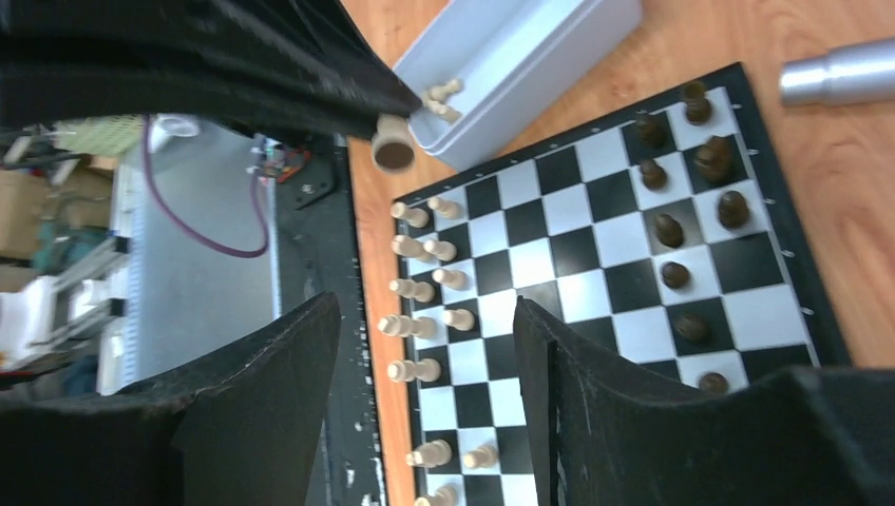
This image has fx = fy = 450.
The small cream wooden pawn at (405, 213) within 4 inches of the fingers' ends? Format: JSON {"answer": false}
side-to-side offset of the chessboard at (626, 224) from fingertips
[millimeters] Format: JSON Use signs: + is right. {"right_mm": 126}
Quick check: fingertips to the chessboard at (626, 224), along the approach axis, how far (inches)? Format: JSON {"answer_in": 4.8}
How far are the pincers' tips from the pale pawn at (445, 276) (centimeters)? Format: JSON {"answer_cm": 19.3}
